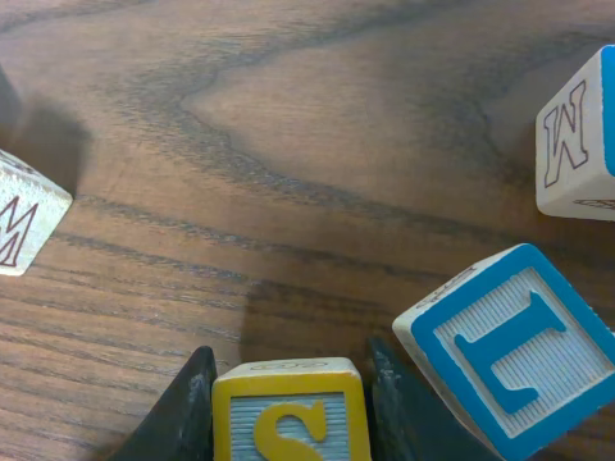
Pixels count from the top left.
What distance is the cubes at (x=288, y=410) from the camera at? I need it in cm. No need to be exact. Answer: 8 centimeters.
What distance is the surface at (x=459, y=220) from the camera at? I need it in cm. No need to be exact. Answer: 12 centimeters.
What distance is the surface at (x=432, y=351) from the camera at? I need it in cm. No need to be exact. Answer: 8 centimeters.
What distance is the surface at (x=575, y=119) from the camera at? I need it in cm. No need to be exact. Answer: 10 centimeters.
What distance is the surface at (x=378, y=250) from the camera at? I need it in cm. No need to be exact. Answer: 12 centimeters.
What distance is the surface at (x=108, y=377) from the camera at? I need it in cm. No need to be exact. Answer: 11 centimeters.
